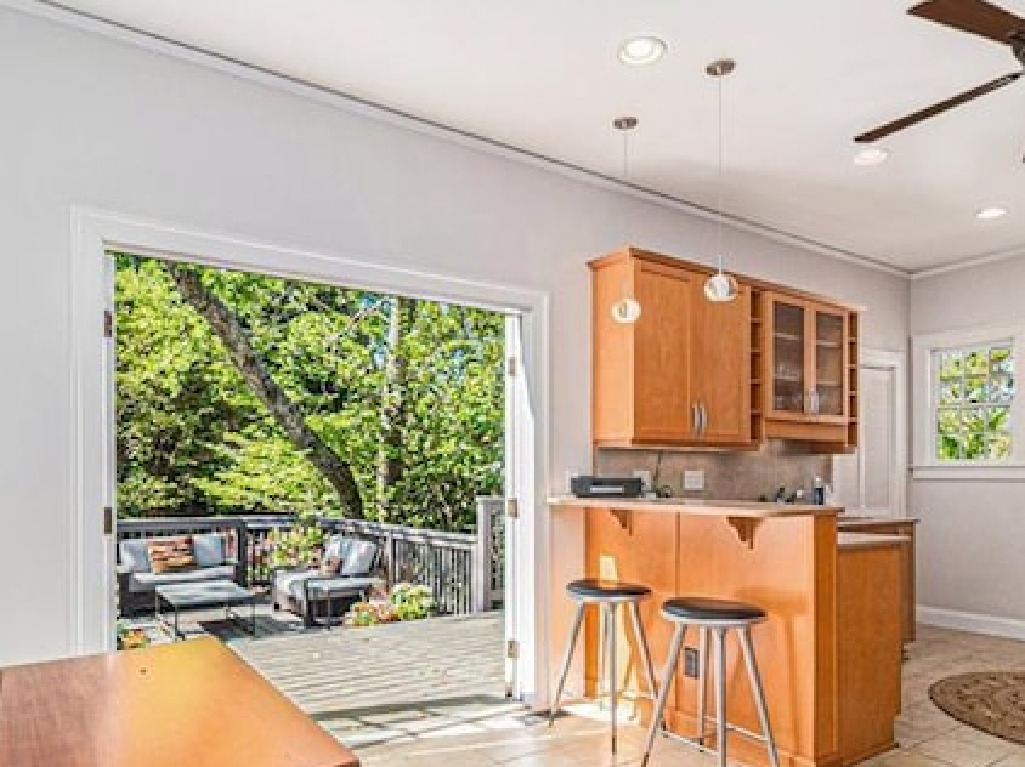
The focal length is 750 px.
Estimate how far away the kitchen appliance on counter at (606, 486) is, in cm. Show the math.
Endpoints: (569, 486), (644, 486)
Physical size ≈ 38.8 cm
Apparent size = 644 − 569 = 75 px
Distance = focal length × physical size ÷ apparent size = 750 × 38.8 ÷ 75 = 388.0 cm
